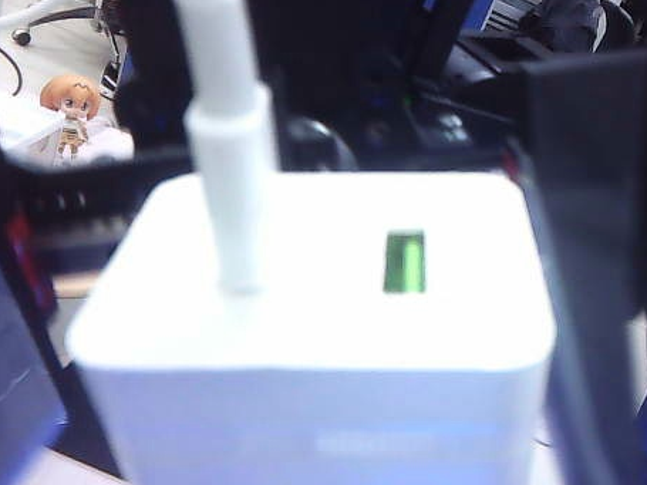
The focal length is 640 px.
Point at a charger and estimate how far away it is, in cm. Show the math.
Location: (313, 364)
Endpoints: (80, 368), (545, 368)
Size in pixels = 545 - 80 = 465 px
Physical size ≈ 3.9 cm
Distance from the camera = focal length · physical size / size in pixels = 640 · 3.9 / 465 = 5.4 cm
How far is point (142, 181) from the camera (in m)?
0.123
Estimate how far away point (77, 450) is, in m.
0.465
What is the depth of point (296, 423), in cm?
5.7
